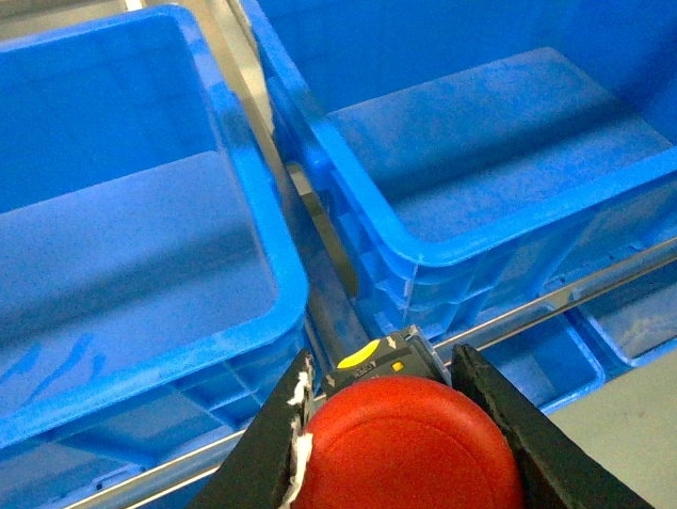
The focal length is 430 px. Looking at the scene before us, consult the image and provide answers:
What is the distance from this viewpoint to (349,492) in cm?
6.7

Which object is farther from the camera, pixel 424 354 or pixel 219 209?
pixel 219 209

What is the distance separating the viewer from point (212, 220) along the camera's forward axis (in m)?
0.447

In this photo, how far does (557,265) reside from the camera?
0.320 metres

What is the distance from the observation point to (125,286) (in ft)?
1.348

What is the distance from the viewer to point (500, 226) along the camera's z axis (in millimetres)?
236

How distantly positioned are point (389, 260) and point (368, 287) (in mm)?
90

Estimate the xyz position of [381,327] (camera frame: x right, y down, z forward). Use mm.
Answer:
(33, 57, 340)

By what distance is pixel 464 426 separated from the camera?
67 mm

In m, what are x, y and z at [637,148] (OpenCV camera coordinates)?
(0.340, -0.121, 0.489)

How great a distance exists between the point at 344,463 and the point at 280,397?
17mm

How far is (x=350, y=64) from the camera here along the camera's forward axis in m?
0.482

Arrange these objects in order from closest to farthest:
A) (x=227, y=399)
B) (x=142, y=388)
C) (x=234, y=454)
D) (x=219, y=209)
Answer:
(x=234, y=454)
(x=142, y=388)
(x=227, y=399)
(x=219, y=209)

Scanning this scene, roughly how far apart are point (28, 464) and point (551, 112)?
58.8 centimetres

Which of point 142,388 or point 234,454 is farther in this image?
point 142,388

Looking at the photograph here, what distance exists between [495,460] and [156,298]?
0.389m

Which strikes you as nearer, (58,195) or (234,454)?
(234,454)

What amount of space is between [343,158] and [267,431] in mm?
214

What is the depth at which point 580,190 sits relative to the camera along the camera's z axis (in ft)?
0.823

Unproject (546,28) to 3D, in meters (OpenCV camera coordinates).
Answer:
(0.268, -0.293, 0.560)

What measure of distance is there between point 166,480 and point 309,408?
30.8cm

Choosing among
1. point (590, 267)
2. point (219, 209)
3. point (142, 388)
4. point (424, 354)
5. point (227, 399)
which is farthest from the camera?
point (219, 209)

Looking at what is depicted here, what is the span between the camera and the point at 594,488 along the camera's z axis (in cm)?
6.0
